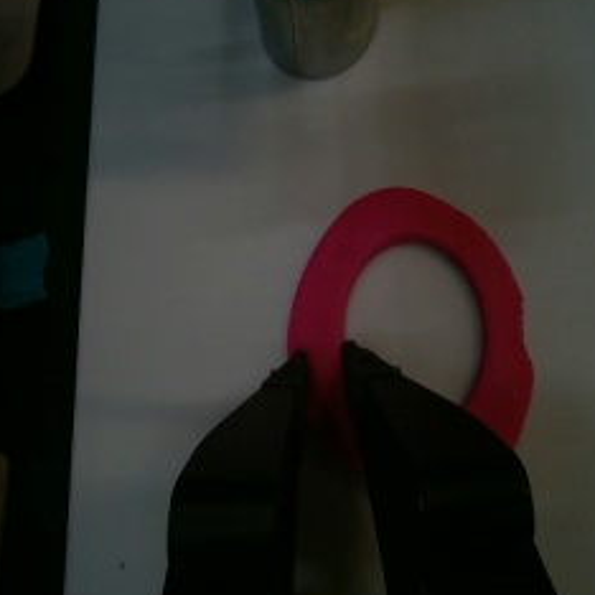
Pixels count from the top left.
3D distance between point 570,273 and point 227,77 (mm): 156
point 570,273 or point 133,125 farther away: point 133,125
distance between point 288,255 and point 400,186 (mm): 51
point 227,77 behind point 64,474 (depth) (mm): 28
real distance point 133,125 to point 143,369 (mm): 82
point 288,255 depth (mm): 161
